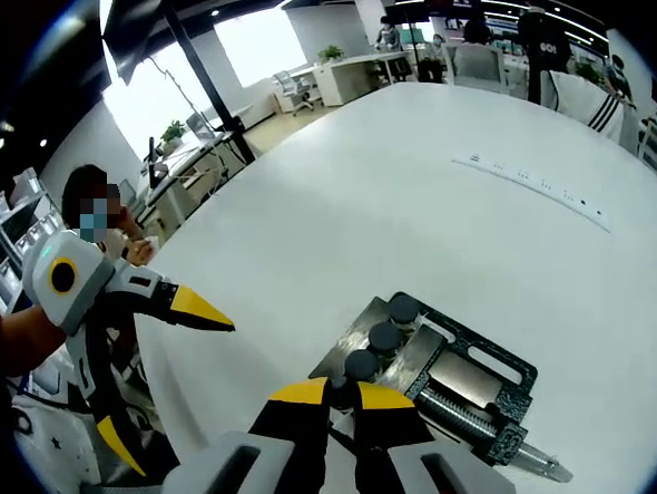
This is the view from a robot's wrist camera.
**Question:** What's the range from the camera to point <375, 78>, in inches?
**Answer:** 131.4

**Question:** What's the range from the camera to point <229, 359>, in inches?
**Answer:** 8.8

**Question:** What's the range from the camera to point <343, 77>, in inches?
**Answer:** 117.1

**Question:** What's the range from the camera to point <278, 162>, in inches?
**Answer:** 20.5

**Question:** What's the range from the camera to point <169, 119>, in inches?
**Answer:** 110.3

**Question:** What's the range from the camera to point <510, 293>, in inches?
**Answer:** 6.8

